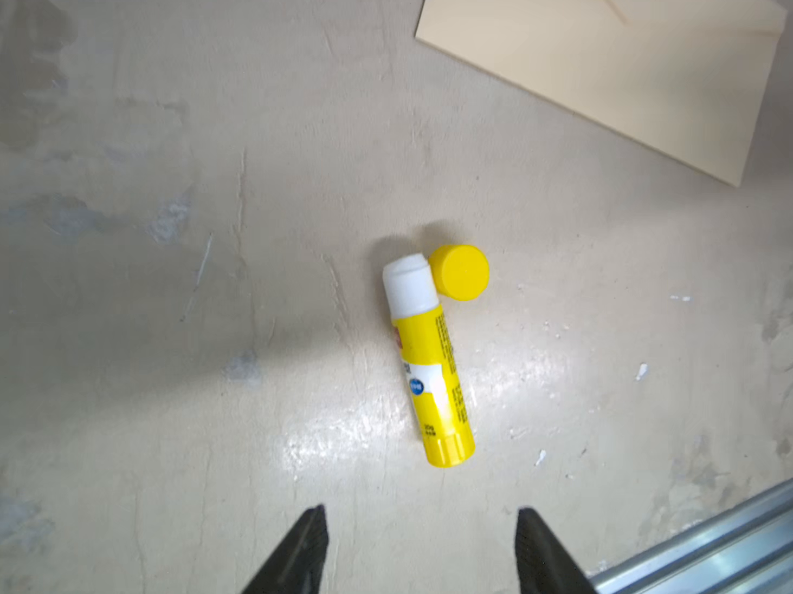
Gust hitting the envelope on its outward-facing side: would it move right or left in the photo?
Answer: Left
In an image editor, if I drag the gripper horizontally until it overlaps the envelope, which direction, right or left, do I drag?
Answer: Right
